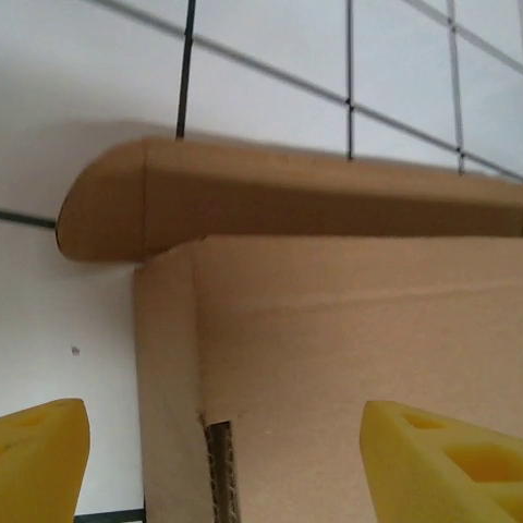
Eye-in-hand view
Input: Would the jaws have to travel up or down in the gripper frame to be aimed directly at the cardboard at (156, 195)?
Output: up
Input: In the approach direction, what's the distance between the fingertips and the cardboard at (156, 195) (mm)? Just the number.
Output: 97
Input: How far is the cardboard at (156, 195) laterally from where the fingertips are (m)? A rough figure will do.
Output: 0.03 to the left
